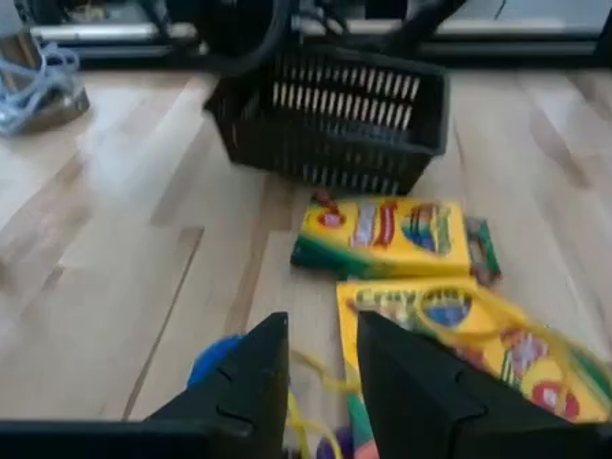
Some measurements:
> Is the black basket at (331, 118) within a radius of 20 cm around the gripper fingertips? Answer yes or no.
no
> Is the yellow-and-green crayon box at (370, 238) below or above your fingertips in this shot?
In the shot, the yellow-and-green crayon box at (370, 238) is above the fingertips.
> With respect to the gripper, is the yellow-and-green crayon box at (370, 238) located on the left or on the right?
The answer is right.
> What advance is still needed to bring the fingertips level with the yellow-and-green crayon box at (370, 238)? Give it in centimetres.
14.6 cm from the fingertips.
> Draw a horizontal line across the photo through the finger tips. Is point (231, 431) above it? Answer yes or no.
No.
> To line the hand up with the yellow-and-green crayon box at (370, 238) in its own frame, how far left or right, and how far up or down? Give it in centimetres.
Move the gripper 3.9 cm right and 2.5 cm down.
